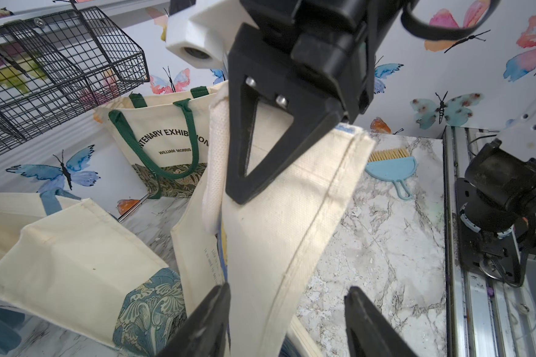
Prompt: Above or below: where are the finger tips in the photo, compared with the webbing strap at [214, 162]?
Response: Below.

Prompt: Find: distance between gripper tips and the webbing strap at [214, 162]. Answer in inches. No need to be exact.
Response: 3 in.

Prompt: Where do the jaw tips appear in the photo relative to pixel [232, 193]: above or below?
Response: Below.

